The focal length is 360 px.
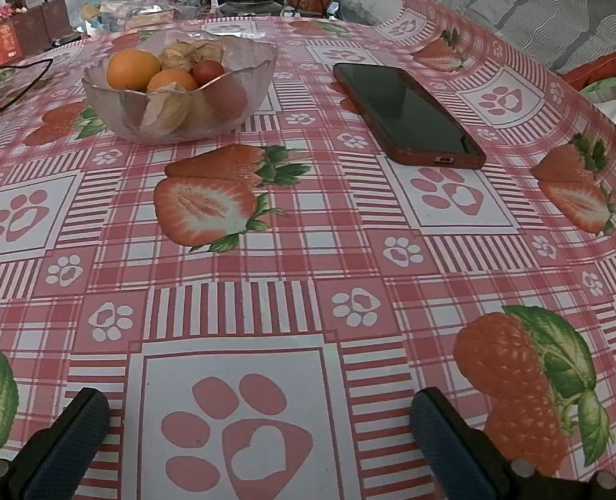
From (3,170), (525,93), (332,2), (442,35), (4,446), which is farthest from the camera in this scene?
(332,2)

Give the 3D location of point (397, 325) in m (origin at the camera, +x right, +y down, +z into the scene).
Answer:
(0.035, 0.028, 0.134)

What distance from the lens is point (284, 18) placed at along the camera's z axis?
0.457 metres

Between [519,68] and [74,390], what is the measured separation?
40.6 centimetres

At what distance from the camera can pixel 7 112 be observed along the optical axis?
0.837 feet

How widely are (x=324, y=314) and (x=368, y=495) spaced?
2.67 inches

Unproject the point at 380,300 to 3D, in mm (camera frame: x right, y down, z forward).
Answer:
(29, 20, 141)

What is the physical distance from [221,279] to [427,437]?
0.096 metres

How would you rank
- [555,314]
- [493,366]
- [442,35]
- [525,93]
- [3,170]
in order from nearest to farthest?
1. [493,366]
2. [555,314]
3. [3,170]
4. [525,93]
5. [442,35]

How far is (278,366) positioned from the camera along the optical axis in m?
0.117

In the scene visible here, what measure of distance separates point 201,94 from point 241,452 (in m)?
0.169

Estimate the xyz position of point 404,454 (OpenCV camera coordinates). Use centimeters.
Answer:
(3.4, 6.5, 10.0)

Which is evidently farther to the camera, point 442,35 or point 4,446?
point 442,35

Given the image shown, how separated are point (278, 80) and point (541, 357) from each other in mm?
277

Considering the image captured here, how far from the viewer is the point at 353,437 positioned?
103mm

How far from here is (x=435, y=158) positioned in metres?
0.210

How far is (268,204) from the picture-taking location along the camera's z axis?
171 millimetres

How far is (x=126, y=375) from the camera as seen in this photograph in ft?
0.350

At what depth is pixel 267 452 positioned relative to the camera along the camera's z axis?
9.7 centimetres

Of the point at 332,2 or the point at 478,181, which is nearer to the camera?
the point at 478,181

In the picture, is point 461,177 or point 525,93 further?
point 525,93

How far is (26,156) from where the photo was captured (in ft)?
0.643

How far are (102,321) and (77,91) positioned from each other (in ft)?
0.925
